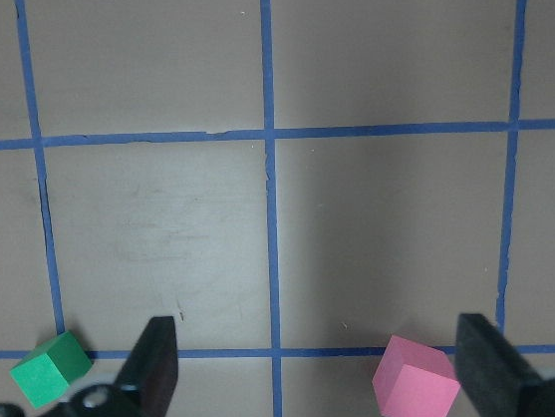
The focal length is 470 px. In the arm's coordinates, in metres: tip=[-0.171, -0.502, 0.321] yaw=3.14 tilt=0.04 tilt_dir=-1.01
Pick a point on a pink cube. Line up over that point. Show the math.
Pink cube: at (416, 386)
Going straight down, the gripper lands at: (307, 193)
Error right in the image ≈ 0.102 m
Error up in the image ≈ -0.180 m
Image right, in the arm's axes = (cos(yaw), sin(yaw)) = (cos(3.14), sin(3.14)) = (-1.000, 0.002)
Image up, in the arm's axes = (-sin(yaw), cos(yaw)) = (-0.002, -1.000)
Move = error right × image right + error up × image up = 0.102 × (-1.000, 0.002) + (-0.180) × (-0.002, -1.000) = (-0.102, 0.180) m
Target = tip + move = (-0.171, -0.502) + (-0.102, 0.180) = (-0.273, -0.322) m
Length of the move = √((-0.102)² + 0.180²) = 0.207 m
Already lined up (within 0.02 m)? 0.207 ≥ 0.02, so no
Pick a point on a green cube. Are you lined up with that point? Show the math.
Green cube: at (58, 361)
Going straight down, the gripper lands at: (307, 193)
Error right in the image ≈ -0.256 m
Error up in the image ≈ -0.164 m
Image right, in the arm's axes = (cos(yaw), sin(yaw)) = (cos(3.14), sin(3.14)) = (-1.000, 0.002)
Image up, in the arm's axes = (-sin(yaw), cos(yaw)) = (-0.002, -1.000)
Move = error right × image right + error up × image up = -0.256 × (-1.000, 0.002) + (-0.164) × (-0.002, -1.000) = (0.256, 0.163) m
Target = tip + move = (-0.171, -0.502) + (0.256, 0.163) = (0.085, -0.339) m
Length of the move = √(0.256² + 0.163²) = 0.303 m
Lined up (within 0.02 m)? 0.303 ≥ 0.02, so no
